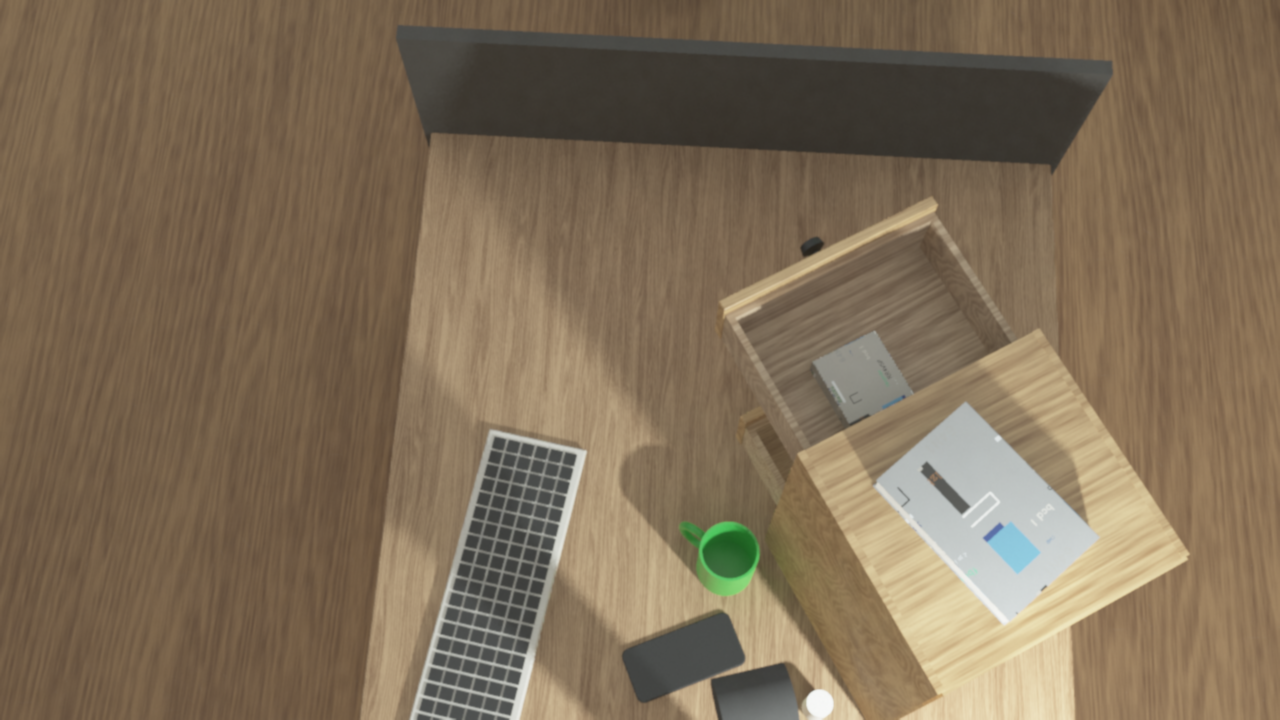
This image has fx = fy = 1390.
range to pixel 387,453 = 8.2 feet
sensor-to-pixel 355,718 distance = 7.7 feet
Euclidean distance the box seen at 860,379 to the mug seen at 723,556 = 1.2 feet
closest between pixel 305,558 and the box seen at 860,379 = the box seen at 860,379
depth reading for the mug seen at 723,556 = 5.8 feet
farther object (the cylinder seen at 817,705 | the book seen at 985,512) = the cylinder
pixel 945,249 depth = 5.0 feet
